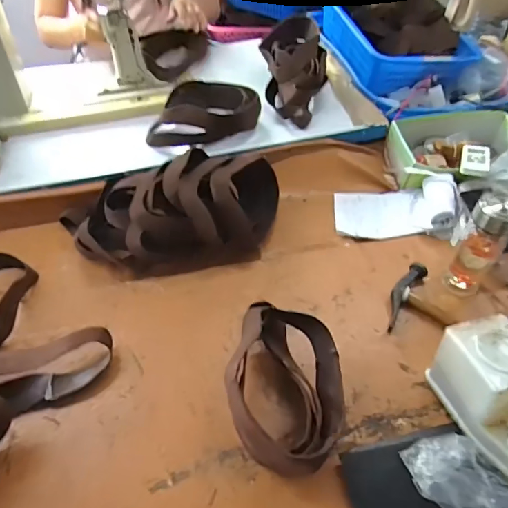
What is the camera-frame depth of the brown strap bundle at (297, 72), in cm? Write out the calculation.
Opposite edges: (289, 17), (304, 128)
True size parallel to the image plane ≈ 27.0 cm
Size in pixels = sqrt((304 - 289)^2 + (128 - 17)^2) = 112 px
Focal length ≈ 440 px
Distance = focal length * true size / size in pixels = 440 * 27.0 / 112 = 106.1 cm
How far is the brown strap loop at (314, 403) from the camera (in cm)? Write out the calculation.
Opposite edges: (283, 309), (283, 476)
True size parallel to the image plane ≈ 24.3 cm
Size in pixels = 476 - 309 = 167 px
Distance = focal length * true size / size in pixels = 440 * 24.3 / 167 = 64.0 cm
